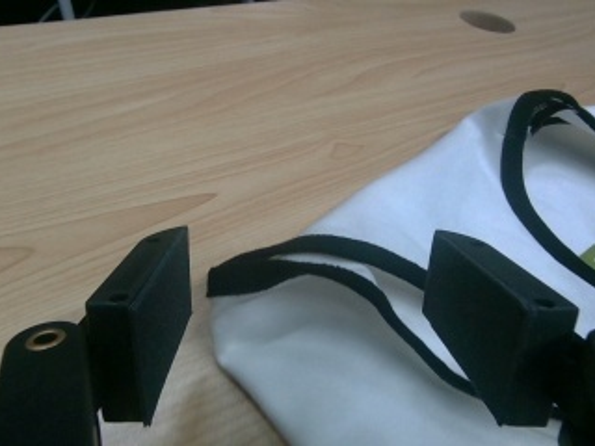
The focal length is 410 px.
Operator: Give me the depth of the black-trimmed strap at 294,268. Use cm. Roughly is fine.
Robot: 12cm
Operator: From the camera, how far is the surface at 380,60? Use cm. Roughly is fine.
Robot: 29cm
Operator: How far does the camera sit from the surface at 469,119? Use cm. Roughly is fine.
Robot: 22cm
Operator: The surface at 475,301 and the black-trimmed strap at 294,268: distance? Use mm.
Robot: 54mm
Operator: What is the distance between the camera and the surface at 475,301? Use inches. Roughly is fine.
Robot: 3in
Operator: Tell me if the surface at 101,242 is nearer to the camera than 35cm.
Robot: yes
